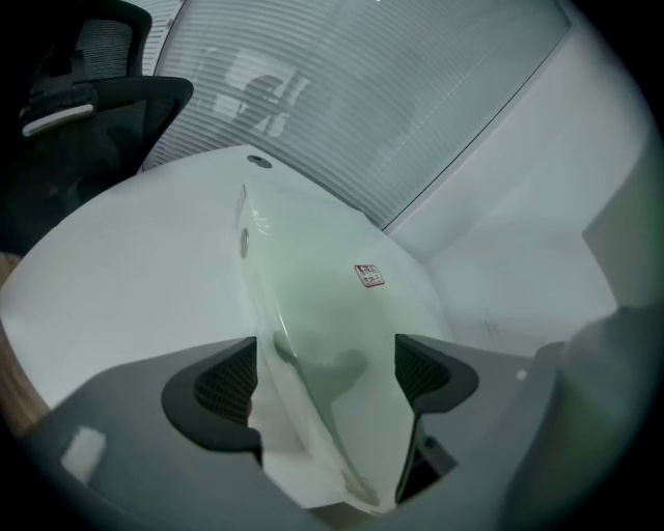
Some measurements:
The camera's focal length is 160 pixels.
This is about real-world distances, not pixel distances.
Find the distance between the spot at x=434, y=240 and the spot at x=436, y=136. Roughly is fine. Approx. 39 centimetres.
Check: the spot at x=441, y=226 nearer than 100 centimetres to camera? Yes.
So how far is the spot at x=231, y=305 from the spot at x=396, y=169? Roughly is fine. Approx. 56 centimetres.
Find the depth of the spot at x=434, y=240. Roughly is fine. Approx. 59 centimetres.
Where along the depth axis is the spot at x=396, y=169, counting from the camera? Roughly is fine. Approx. 44 centimetres.
